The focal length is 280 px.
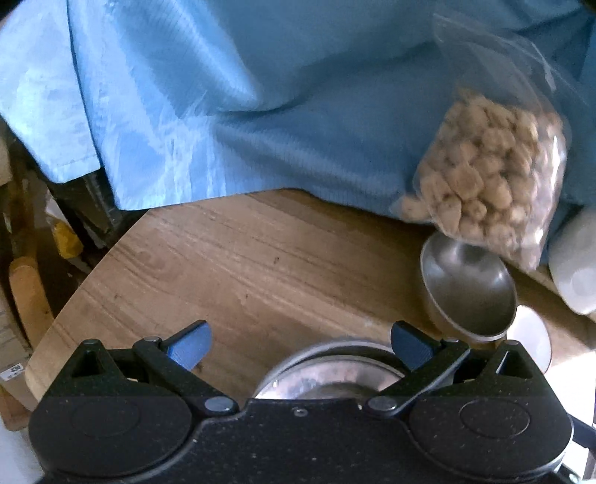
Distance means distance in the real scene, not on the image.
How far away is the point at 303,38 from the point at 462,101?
0.158m

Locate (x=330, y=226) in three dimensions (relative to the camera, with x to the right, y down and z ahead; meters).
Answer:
(0.033, -0.034, 0.317)

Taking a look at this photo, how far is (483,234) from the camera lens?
0.680 ft

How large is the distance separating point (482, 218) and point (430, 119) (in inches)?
4.75

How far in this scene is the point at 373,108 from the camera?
0.888 ft

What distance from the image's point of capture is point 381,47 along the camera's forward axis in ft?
0.677

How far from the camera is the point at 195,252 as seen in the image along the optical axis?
0.275 m

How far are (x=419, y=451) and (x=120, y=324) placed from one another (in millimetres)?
262

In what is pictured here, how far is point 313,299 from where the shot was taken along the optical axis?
0.262 metres

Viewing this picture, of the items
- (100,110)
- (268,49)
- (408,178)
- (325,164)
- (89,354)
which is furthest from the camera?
(325,164)

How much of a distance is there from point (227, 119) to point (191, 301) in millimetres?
211

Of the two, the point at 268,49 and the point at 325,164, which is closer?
the point at 268,49

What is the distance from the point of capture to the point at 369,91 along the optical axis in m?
0.262

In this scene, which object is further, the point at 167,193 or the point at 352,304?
the point at 167,193

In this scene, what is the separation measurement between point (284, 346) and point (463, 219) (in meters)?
0.192

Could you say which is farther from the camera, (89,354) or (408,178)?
(408,178)

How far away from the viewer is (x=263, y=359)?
223 millimetres

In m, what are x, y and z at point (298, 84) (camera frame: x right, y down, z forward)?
(-0.003, -0.184, 0.258)

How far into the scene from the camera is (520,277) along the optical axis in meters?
0.315

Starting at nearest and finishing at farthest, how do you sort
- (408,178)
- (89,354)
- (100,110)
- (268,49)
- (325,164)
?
1. (89,354)
2. (100,110)
3. (268,49)
4. (408,178)
5. (325,164)

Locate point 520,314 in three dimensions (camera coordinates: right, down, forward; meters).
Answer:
(0.253, 0.068, 0.241)

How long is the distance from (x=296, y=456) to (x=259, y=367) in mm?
186

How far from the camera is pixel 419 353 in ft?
0.340
